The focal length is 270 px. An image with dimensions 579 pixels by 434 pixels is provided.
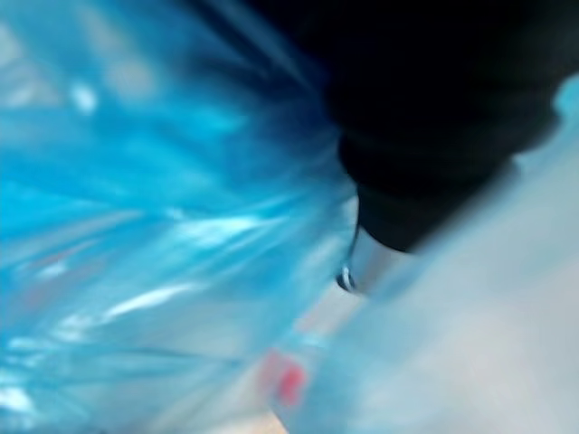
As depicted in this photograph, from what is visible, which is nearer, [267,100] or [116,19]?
[116,19]

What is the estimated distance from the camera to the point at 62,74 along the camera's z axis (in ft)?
0.223

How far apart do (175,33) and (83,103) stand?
31 millimetres

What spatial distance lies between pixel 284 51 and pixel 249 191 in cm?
4.9

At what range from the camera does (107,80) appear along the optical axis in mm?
73

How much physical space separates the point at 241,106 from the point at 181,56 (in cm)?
2.1

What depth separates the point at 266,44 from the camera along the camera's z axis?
0.079 m

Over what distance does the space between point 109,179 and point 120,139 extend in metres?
0.014

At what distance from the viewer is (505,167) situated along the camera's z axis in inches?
2.71

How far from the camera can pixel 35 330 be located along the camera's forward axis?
3.70 inches

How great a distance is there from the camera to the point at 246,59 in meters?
0.082

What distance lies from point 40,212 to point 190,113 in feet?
0.177

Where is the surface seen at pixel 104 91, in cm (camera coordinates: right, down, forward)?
(-5.3, -3.6, 7.4)

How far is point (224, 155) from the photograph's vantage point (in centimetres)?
9.6

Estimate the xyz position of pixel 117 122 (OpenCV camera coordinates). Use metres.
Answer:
(-0.052, -0.030, 0.079)

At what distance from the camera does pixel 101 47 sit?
69mm

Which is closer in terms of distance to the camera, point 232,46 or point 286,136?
point 232,46

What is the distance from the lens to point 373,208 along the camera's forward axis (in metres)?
0.094

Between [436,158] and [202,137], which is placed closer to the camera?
[436,158]

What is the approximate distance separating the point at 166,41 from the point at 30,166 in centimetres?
5.0

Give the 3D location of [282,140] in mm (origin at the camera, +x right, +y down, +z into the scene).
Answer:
(-6, -31, 101)
